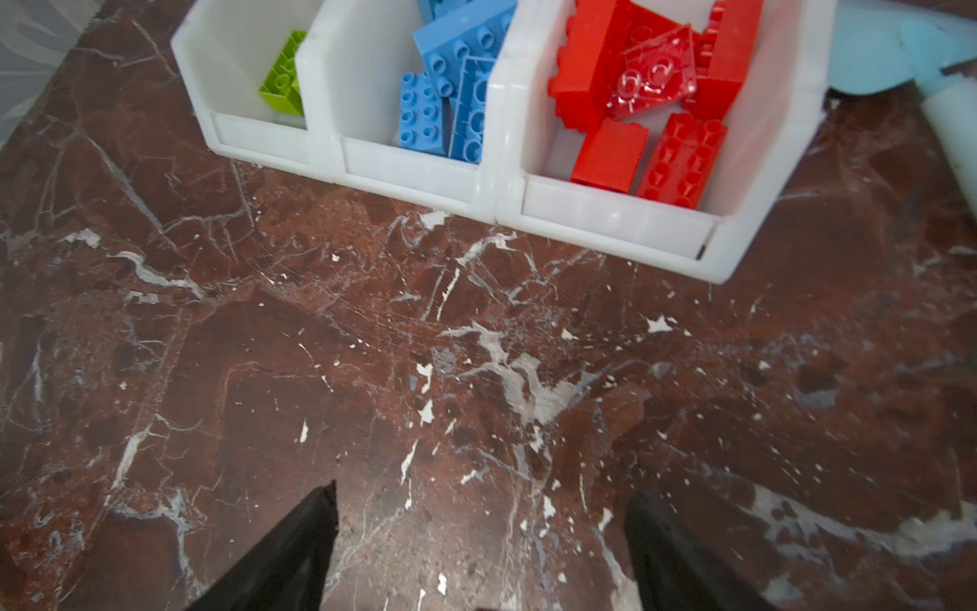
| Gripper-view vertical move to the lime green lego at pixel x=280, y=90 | up |
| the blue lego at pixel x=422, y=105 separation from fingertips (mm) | 239 |
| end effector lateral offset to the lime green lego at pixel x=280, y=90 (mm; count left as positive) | 157 |
